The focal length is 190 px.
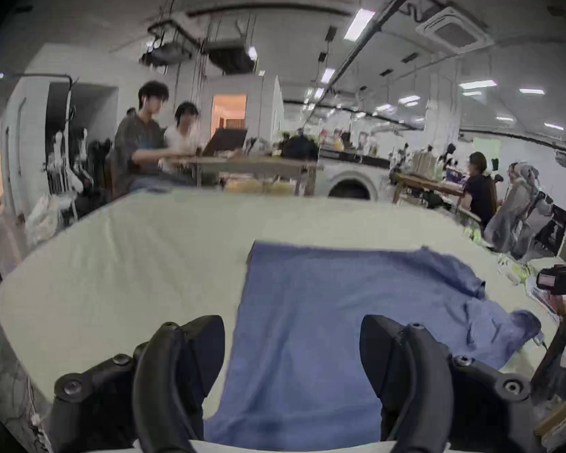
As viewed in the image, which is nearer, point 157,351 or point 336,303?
point 157,351

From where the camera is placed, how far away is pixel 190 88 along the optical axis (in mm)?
4501

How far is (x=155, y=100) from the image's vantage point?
1.02 metres

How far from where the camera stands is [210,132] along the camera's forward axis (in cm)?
551.8

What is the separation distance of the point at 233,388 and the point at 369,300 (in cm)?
31.5

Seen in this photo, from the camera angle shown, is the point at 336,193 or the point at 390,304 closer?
the point at 390,304

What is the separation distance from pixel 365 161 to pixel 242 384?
1.48 m

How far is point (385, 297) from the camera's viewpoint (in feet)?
1.25

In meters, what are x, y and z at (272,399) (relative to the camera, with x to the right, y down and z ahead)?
(-0.016, 0.226, 0.188)

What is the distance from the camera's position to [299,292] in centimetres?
38.8

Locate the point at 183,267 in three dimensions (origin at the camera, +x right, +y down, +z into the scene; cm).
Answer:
(-24.4, 10.0, 43.0)

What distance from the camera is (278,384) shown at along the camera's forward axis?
8.37 inches

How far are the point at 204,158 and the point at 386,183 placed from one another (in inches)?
53.12

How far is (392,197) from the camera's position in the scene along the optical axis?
143.2 centimetres

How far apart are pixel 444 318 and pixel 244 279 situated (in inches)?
18.65

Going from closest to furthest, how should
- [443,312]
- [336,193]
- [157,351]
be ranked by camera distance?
[157,351]
[443,312]
[336,193]

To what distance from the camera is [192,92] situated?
4579mm

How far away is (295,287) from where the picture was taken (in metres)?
0.40

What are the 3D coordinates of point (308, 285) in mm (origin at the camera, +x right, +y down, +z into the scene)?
(55, 129, 410)

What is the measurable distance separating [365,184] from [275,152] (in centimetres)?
72.4

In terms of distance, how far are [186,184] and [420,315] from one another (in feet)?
4.98

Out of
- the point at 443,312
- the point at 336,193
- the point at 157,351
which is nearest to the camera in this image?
the point at 157,351

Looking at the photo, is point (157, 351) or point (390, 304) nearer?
point (157, 351)
